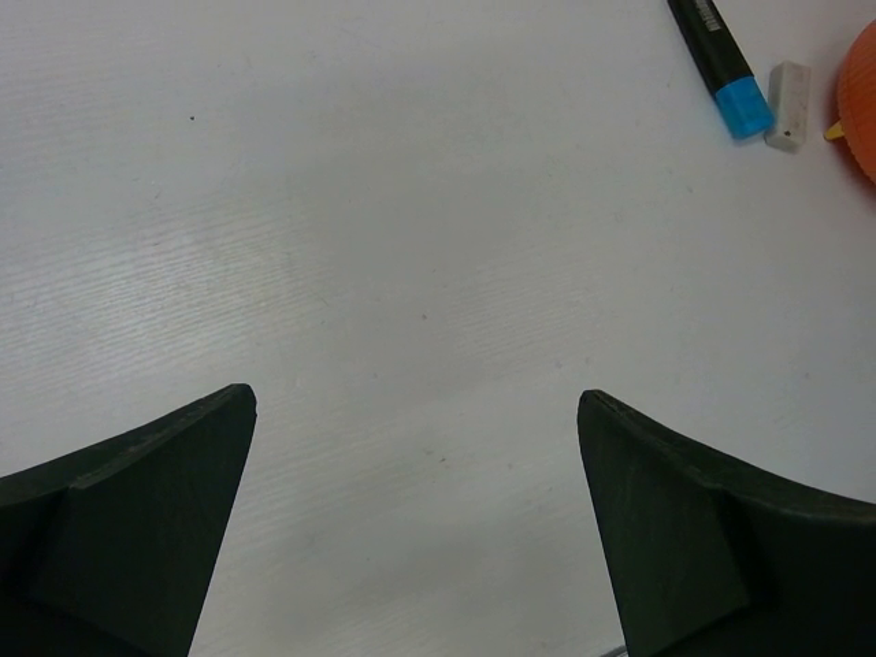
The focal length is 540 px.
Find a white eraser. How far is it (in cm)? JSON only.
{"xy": [789, 78], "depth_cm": 33.2}
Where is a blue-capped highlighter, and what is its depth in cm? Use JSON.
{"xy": [726, 71], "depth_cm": 32.1}
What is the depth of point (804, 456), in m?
0.308
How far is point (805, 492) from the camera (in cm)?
7.9
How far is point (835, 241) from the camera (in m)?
0.334
